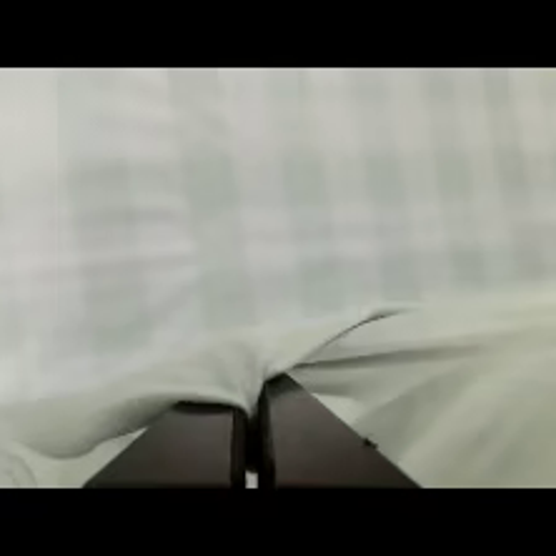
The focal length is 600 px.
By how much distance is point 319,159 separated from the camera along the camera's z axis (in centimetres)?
47.3

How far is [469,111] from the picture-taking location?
55.9cm

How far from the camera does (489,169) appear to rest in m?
0.562

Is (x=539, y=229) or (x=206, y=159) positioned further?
(x=539, y=229)

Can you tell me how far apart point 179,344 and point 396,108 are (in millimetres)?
277

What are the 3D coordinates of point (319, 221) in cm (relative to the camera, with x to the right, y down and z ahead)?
(3.2, -4.3, 46.6)

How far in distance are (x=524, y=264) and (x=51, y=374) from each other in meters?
0.429

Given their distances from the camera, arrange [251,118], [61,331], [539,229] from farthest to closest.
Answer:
[539,229] > [251,118] > [61,331]

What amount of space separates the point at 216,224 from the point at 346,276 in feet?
0.374

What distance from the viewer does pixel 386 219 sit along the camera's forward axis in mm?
498

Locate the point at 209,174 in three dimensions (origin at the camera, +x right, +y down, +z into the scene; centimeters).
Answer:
(-4.9, -7.4, 42.7)

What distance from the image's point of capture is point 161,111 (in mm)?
416

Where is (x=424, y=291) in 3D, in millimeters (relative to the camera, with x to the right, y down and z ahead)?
(123, 12, 508)

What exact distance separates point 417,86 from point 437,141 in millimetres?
51

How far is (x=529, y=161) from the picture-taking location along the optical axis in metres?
0.590

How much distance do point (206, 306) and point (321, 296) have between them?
9.4cm

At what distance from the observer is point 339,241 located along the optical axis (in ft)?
1.552

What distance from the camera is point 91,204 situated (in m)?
0.385

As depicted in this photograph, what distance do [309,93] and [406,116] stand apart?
9.7 cm

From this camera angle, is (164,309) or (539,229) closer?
(164,309)

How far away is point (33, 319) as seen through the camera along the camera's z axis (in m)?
0.360

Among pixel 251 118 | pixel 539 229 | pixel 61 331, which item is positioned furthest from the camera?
pixel 539 229

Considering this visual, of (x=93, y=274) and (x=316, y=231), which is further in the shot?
(x=316, y=231)
